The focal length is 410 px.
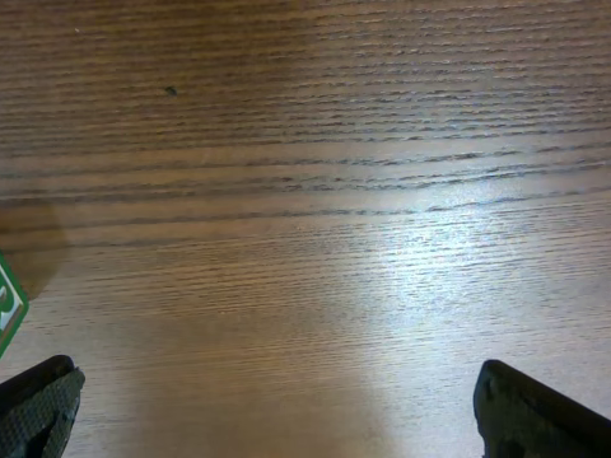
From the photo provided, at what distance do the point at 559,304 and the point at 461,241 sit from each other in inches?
2.65

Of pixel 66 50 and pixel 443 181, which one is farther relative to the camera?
pixel 443 181

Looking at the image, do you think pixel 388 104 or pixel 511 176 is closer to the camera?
pixel 388 104

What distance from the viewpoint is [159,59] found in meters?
0.116

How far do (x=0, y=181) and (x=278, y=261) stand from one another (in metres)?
0.100

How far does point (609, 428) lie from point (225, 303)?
0.130 meters

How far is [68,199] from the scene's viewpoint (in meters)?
0.135

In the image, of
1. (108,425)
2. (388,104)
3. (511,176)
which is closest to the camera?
(388,104)

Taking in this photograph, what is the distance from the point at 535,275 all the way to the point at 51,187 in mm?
193

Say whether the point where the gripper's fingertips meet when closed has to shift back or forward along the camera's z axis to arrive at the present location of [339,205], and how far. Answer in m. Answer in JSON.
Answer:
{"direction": "forward", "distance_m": 0.057}

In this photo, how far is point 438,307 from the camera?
0.612 ft

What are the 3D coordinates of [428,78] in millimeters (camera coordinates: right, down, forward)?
(38, -47, 130)

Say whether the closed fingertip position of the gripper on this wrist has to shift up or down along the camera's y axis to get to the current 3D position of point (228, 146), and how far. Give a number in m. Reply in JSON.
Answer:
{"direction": "up", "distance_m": 0.061}

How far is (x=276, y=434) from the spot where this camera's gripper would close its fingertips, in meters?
0.154

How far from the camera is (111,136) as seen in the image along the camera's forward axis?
126 mm

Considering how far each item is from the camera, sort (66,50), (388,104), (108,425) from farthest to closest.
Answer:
(108,425) > (388,104) > (66,50)

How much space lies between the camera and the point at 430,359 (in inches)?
8.10

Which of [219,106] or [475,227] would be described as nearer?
[219,106]

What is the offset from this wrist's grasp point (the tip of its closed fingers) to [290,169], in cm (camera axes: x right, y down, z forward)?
(0.2, -5.5, 4.6)

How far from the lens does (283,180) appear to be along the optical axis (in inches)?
5.61

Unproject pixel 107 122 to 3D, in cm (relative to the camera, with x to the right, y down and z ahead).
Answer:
(-6.1, -3.3, 12.3)

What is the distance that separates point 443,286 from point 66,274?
153 mm

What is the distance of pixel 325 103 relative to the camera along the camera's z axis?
0.426 feet

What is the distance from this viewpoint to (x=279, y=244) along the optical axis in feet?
0.515

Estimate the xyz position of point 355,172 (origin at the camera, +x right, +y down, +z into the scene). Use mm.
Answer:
(17, -20, 144)

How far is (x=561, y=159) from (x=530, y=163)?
0.012 metres

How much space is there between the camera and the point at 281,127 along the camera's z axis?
0.132 meters
